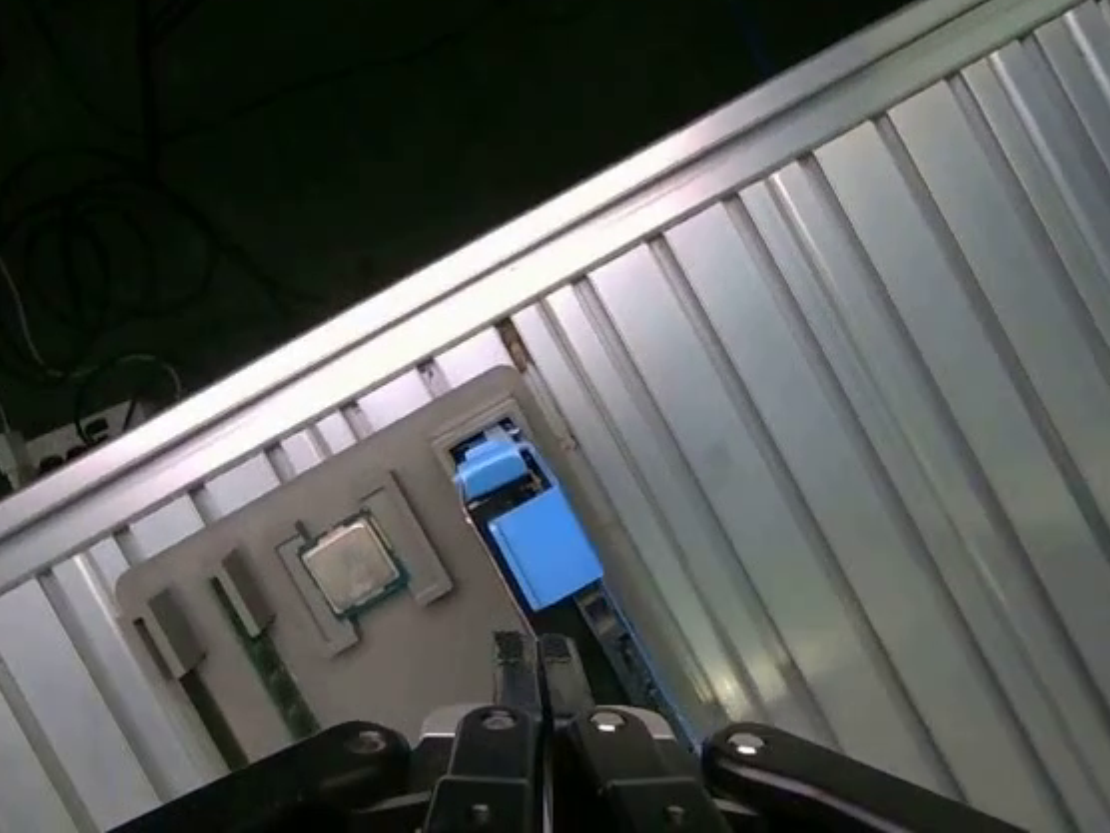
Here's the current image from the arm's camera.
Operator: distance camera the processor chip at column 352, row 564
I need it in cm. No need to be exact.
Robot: 34
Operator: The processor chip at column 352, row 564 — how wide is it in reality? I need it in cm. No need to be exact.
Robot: 3
